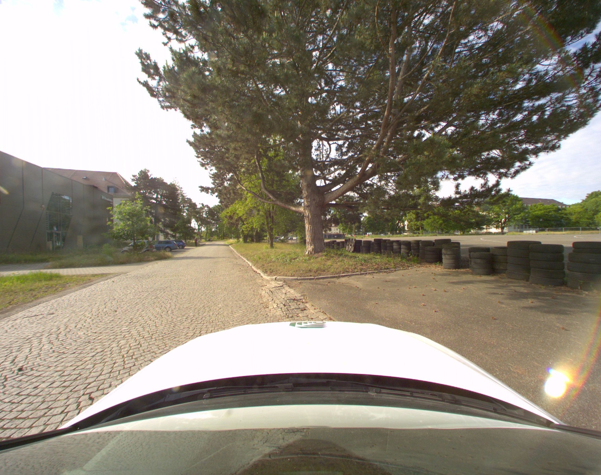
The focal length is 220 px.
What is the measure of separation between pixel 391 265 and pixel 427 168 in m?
5.31

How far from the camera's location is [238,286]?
708 cm

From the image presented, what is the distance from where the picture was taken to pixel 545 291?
5340 mm

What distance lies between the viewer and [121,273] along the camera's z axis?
10546 millimetres

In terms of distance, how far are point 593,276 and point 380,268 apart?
208 inches

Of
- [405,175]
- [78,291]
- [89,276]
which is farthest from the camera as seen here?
[89,276]

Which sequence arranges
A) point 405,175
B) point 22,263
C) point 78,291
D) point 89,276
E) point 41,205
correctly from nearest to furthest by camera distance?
1. point 405,175
2. point 78,291
3. point 89,276
4. point 22,263
5. point 41,205

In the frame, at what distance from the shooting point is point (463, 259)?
11.0 m

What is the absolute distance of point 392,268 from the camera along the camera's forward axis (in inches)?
356

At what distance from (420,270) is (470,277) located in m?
1.76

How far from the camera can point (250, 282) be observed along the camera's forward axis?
24.9ft

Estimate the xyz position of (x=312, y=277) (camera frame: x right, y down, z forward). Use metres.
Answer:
(0.26, 1.41, 7.79)

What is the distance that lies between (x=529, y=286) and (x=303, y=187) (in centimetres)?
928

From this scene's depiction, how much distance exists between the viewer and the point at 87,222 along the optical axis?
35194 mm

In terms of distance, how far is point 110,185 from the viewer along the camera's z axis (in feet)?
183

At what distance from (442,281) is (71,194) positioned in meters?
44.9

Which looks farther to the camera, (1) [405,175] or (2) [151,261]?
(2) [151,261]

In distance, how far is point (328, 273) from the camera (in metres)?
8.22

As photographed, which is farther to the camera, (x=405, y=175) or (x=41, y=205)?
(x=41, y=205)

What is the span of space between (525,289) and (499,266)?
7.63 ft

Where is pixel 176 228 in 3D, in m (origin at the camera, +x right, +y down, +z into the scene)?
(-27.78, -1.70, 48.85)

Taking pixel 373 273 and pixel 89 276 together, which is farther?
pixel 89 276

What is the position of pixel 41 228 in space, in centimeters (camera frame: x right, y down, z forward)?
(-3052, -84, 2606)
